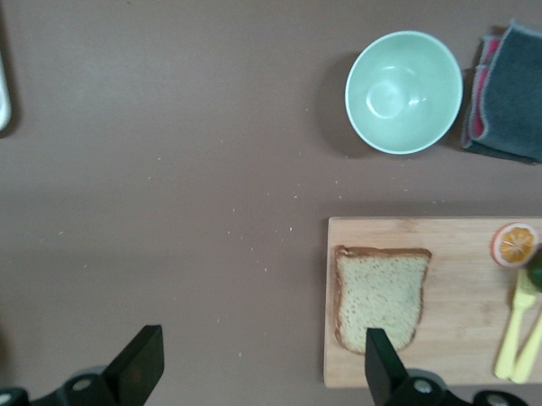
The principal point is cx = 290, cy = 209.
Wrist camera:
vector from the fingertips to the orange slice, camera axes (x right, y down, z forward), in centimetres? (28.8, -2.0, 26.2)
